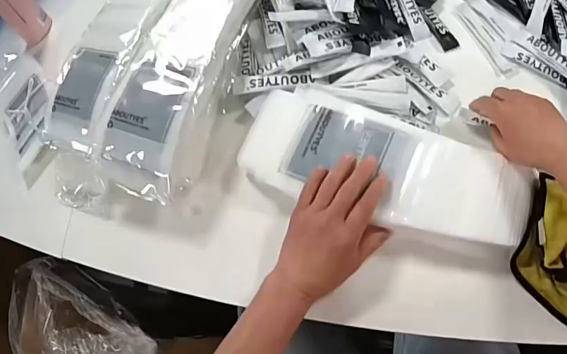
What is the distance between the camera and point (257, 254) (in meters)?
0.479

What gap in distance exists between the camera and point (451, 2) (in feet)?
1.780

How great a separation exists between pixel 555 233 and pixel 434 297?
148 millimetres

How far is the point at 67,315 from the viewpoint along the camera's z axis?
80.6cm

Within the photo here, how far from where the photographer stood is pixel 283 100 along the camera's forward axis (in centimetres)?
50.1

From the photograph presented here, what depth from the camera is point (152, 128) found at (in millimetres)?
481

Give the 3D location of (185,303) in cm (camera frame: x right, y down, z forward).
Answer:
(-21.9, 26.2, 88.3)

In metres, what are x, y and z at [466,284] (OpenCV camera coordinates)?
(0.189, 0.115, 0.419)

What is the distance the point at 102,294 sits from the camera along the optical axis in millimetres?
703

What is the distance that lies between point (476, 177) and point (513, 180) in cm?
4.3

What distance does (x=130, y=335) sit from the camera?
0.648 m

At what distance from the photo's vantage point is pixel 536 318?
1.270 feet

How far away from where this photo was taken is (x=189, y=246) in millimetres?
511

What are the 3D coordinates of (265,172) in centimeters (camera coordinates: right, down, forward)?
(-2.0, -0.5, 48.1)

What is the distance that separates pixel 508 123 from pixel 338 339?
40.4 cm

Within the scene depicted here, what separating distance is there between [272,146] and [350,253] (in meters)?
0.149

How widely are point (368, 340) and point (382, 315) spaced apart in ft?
0.645
